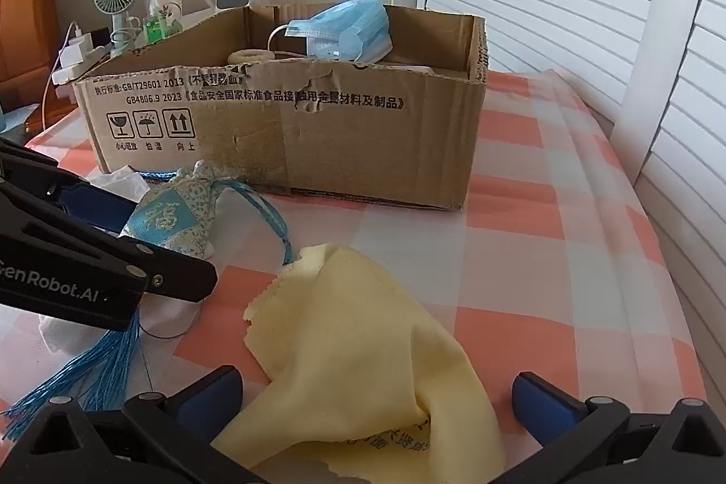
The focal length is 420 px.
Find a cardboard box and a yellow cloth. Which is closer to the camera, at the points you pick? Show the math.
Cardboard box: pixel (381, 131), depth ≈ 19.5 cm
Yellow cloth: pixel (359, 363), depth ≈ 11.6 cm
Depths: 11.6 < 19.5
Closer: yellow cloth
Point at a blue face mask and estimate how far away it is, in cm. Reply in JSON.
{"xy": [350, 31], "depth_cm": 30.5}
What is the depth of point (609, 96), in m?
0.38
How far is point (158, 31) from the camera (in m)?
0.62
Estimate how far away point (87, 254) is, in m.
0.10
